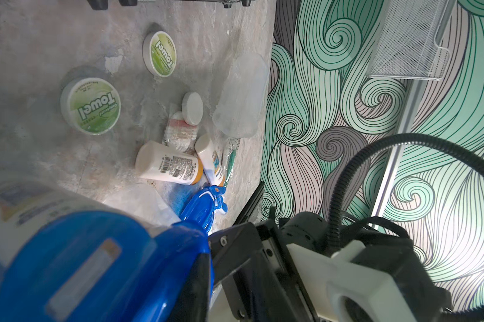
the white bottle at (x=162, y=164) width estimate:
1.5 inches
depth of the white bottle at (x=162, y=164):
9.3 inches
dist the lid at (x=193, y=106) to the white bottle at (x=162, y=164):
3.7 inches
